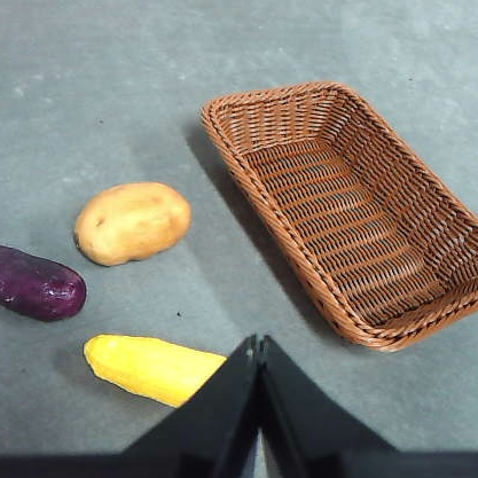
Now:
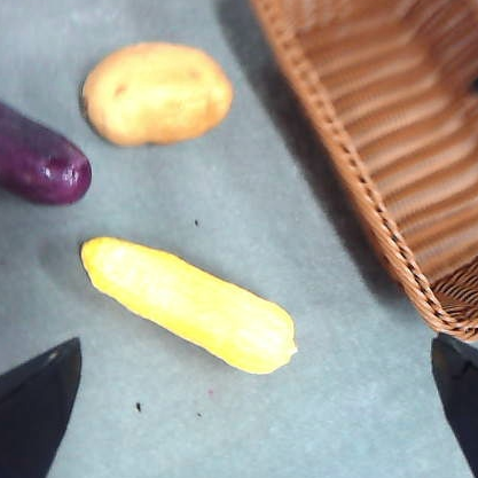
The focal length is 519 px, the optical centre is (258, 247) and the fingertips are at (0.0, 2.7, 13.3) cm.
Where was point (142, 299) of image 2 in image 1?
[134, 377]
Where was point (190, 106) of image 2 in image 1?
[156, 222]
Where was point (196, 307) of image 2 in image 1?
[179, 374]
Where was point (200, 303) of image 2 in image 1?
[181, 370]
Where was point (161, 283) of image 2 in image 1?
[148, 360]
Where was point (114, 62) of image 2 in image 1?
[94, 203]
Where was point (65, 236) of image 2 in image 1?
[72, 343]
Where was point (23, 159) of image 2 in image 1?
[31, 286]
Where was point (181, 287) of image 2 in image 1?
[165, 360]
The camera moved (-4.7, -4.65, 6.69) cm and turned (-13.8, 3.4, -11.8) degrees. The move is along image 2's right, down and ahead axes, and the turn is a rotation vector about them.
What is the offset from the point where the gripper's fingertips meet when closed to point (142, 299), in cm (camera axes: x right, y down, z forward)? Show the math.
Match in image 1: (134, 377)
Lens distortion: small
Corrected for the turn = (134, 377) rotated by (13.8, -3.4, 11.8) degrees = (93, 221)
Parallax in y = 221 − 299 = -78 px
Pixels from centre = 221 − 247 = -26 px
Depth = (focal length × move down − pixels from centre × move ahead) / parallax = (519 × (-4.65) − (-26) × 6.69) / (-78) = (-2413.35 − (-173.94)) / (-78) = -2239.41 / (-78) = 28.7 cm
Right of the camera = (x − centre x) × depth / focal length = (142 − 258) × 28.7 / 519 = -6.4 cm
Down from the camera = (y − centre y) × depth / focal length = (299 − 247) × 28.7 / 519 = 2.9 cm
From the fingertips = (right, down, depth) − fingertips = (-6.4, 2.9, 28.7) − (0.0, 2.7, 13.3) = (-6.4, 0.2, 15.4) cm
Between the fingers? no
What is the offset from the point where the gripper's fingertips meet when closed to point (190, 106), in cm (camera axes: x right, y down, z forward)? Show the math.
Match in image 1: (156, 222)
Lens distortion: small
Corrected for the turn = (156, 222) rotated by (13.8, -3.4, 11.8) degrees = (139, 67)
Parallax in x = 139 − 190 = -51 px
Pixels from centre = 139 − 258 = -119 px
Depth = (focal length × move right − pixels from centre × move ahead) / parallax = (519 × (-4.7) − (-119) × 6.69) / (-51) = (-2439.3 − (-796.11)) / (-51) = -1643.19 / (-51) = 32.2 cm
Right of the camera = (x − centre x) × depth / focal length = (190 − 258) × 32.2 / 519 = -4.2 cm
Down from the camera = (y − centre y) × depth / focal length = (106 − 247) × 32.2 / 519 = -8.7 cm
From the fingertips = (right, down, depth) − fingertips = (-4.2, -8.7, 32.2) − (0.0, 2.7, 13.3) = (-4.2, -11.4, 18.9) cm
Between the fingers? no
